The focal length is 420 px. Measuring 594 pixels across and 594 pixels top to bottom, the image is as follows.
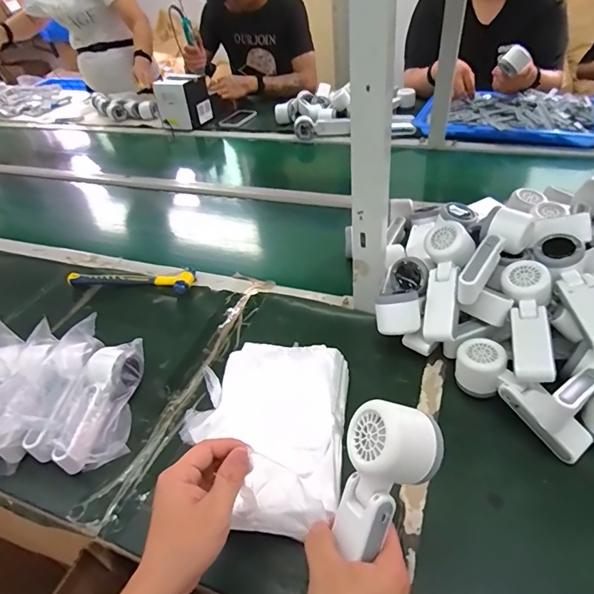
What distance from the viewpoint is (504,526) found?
16.81 inches

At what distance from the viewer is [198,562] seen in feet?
1.064

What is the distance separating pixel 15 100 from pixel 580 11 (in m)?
2.658

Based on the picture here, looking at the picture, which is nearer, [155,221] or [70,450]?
[70,450]

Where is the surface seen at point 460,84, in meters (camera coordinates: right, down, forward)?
(0.457, -0.592, 1.182)

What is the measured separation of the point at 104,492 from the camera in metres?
0.494

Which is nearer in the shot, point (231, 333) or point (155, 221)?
point (231, 333)

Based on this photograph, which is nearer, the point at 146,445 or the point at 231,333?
the point at 146,445

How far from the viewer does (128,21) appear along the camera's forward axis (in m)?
1.639

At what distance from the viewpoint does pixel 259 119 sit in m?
1.569

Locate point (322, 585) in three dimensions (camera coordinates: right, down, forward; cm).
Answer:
(1.8, 21.0, 30.8)

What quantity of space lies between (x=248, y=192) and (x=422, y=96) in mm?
698

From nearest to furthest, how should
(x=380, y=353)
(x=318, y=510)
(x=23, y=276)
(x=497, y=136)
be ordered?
(x=318, y=510) → (x=380, y=353) → (x=23, y=276) → (x=497, y=136)

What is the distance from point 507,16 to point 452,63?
1.959 ft

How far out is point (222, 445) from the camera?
14.71 inches

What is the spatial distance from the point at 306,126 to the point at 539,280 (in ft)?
2.912

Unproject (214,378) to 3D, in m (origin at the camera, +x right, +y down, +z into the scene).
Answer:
(-0.102, 0.101, 0.526)

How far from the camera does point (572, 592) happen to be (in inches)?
14.97

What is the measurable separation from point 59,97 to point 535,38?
1868 mm

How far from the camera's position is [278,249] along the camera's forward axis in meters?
2.474

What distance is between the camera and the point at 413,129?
1173mm

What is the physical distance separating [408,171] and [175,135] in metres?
0.778

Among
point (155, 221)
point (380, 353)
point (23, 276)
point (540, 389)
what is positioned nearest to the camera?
point (540, 389)
